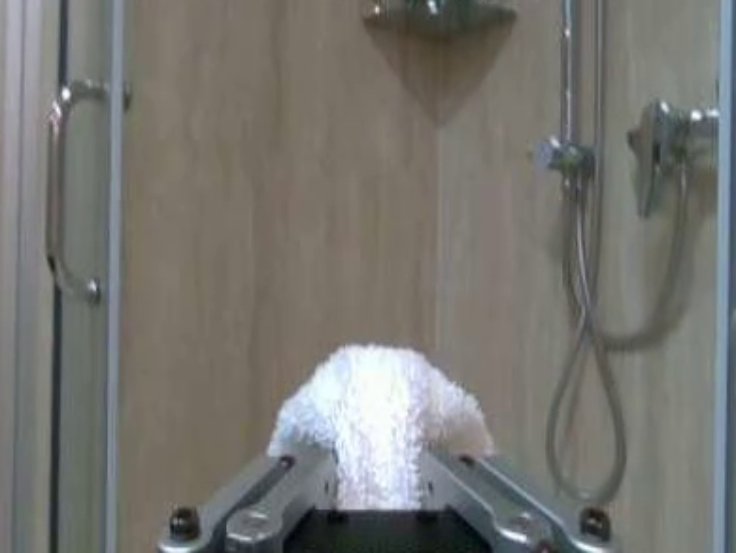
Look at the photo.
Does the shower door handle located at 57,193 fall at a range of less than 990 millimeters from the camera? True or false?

True

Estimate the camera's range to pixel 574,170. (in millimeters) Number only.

1053

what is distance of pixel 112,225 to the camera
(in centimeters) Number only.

54.1

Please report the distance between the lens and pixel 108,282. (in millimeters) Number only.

543

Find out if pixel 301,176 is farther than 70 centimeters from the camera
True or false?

True

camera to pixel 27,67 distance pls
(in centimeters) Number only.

85.5

